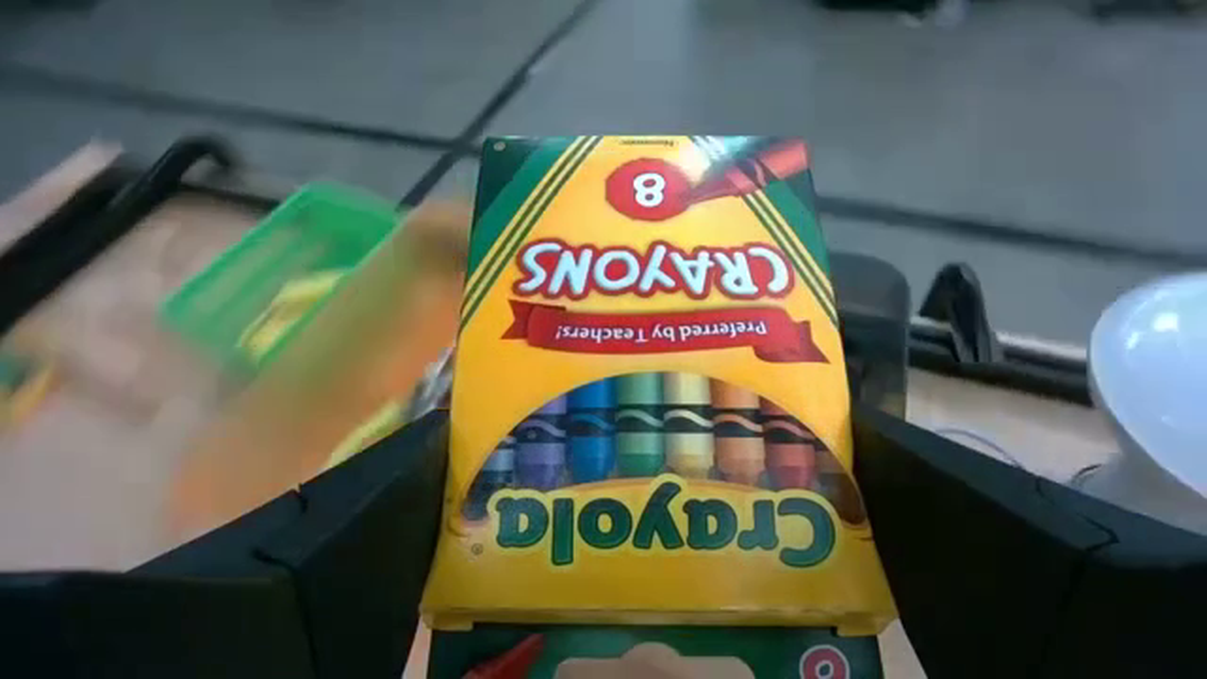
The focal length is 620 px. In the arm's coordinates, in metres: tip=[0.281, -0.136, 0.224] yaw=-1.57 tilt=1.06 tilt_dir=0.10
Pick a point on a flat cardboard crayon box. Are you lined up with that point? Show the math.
Flat cardboard crayon box: at (645, 380)
Where the gripper would land, going straight down: (661, 442)
Offset right in the picture ≈ -0.001 m
Offset up in the picture ≈ 0.003 m
Picture right, in the arm's axes = (cos(yaw), sin(yaw)) = (cos(-1.57), sin(-1.57)) = (0.001, -1.000)
Picture up, in the arm's axes = (-sin(yaw), cos(yaw)) = (1.000, 0.001)
Move = offset right · picture right + offset up · picture up = -0.001 · (0.001, -1.000) + 0.003 · (1.000, 0.001) = (0.003, 0.001) m
Goal = tip + move = (0.281, -0.136) + (0.003, 0.001) = (0.284, -0.135) m
Length of the move = √(0.003² + 0.001²) = 0.003 m
Lined up (within 0.02 m)? 0.003 < 0.02, so yes
